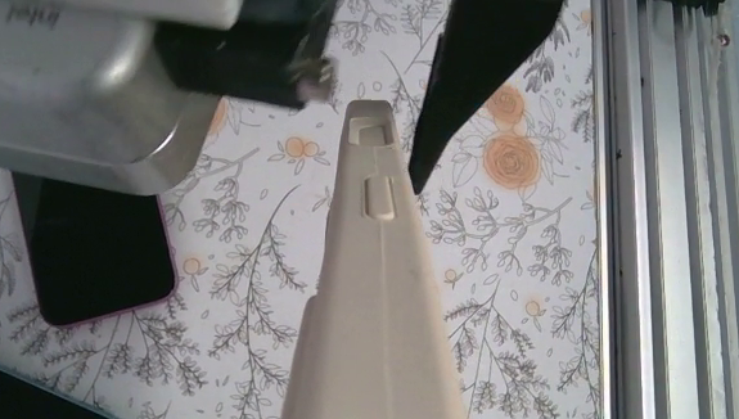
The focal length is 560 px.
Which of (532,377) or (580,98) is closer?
(532,377)

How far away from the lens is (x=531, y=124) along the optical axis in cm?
37.8

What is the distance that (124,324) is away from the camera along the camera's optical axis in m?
0.289

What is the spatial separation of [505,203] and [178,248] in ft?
0.661

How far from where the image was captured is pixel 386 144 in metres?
0.103

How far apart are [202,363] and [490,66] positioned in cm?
23.6

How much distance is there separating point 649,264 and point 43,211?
36.7 centimetres

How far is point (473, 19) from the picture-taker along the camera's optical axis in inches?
4.31

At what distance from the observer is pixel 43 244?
0.286m

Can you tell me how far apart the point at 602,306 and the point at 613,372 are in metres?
0.040

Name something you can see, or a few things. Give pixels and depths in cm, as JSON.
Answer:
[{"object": "aluminium rail", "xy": [667, 249], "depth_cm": 36.9}, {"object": "beige phone case", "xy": [378, 352], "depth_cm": 6.0}]

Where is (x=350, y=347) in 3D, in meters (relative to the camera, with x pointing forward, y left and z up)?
(0.060, 0.002, -0.015)

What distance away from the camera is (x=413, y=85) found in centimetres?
36.8

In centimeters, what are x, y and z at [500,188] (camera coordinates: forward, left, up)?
(35.9, -8.4, 1.3)

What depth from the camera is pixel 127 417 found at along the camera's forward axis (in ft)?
0.909

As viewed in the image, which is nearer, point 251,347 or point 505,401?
point 251,347

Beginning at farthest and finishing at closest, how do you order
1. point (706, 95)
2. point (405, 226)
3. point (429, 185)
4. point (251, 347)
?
point (706, 95) → point (429, 185) → point (251, 347) → point (405, 226)

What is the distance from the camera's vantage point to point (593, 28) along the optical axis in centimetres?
41.3
